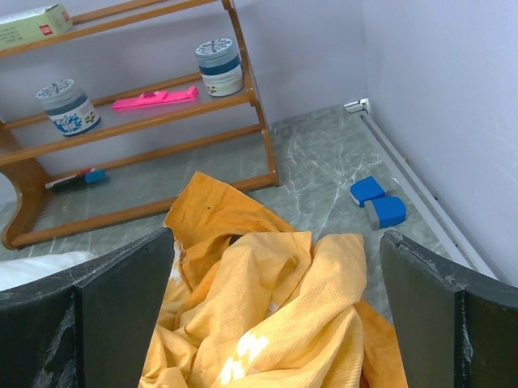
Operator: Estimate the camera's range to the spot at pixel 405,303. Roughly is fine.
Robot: Approx. 0.11 metres
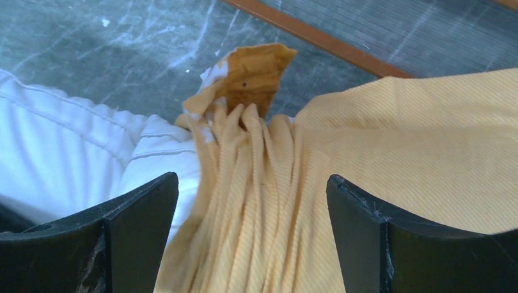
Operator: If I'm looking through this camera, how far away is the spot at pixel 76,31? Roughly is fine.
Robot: Approx. 0.42 metres
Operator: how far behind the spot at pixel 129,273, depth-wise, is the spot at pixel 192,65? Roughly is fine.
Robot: Approx. 0.31 metres
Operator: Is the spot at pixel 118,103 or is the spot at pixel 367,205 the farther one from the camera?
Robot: The spot at pixel 118,103
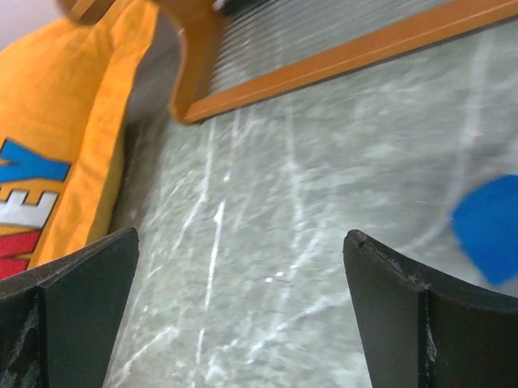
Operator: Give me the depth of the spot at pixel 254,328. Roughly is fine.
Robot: Approx. 0.26 metres
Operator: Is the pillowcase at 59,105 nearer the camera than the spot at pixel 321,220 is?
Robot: No
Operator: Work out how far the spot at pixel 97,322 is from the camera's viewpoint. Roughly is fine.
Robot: Approx. 0.11 metres
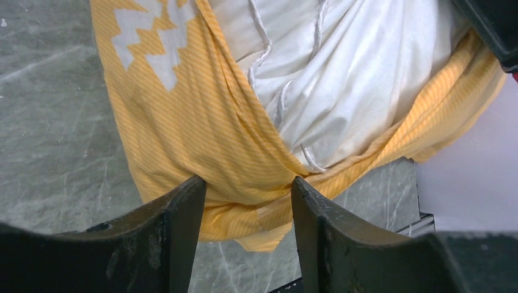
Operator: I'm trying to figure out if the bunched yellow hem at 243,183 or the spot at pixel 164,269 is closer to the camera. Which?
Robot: The spot at pixel 164,269
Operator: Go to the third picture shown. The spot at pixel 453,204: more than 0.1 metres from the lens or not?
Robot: Yes
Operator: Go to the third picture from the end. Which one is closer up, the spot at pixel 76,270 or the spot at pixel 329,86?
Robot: The spot at pixel 76,270
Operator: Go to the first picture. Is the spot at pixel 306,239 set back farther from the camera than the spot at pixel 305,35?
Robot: No
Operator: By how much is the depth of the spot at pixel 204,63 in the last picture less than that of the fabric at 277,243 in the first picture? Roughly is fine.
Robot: 0.31 metres
